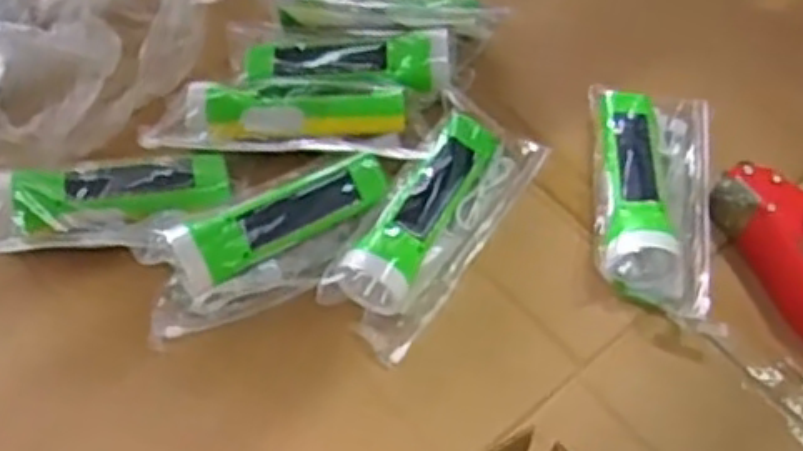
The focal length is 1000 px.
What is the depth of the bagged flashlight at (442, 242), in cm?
74.8
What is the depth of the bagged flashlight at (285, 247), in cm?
73.0
